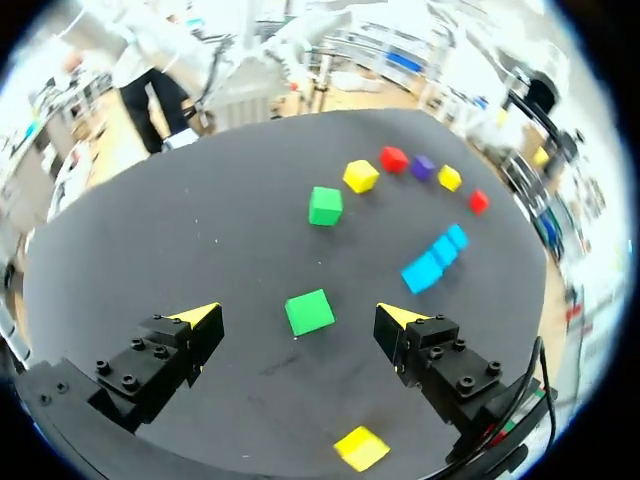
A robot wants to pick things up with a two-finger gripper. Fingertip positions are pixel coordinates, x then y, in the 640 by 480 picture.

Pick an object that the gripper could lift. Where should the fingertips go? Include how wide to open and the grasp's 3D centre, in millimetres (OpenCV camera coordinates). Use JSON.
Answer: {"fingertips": [[379, 153], [392, 173]], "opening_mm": 49, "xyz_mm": [132, -115, 319]}

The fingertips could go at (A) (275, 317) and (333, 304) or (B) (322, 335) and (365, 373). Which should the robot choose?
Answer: A

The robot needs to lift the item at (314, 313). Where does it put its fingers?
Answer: [[278, 324], [333, 306]]

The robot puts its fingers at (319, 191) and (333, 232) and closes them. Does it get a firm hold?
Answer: Yes

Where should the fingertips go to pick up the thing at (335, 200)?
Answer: [[300, 208], [344, 213]]

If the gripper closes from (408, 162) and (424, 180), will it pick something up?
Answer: Yes

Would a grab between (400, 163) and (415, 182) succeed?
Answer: No

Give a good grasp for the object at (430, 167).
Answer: [[403, 164], [434, 177]]

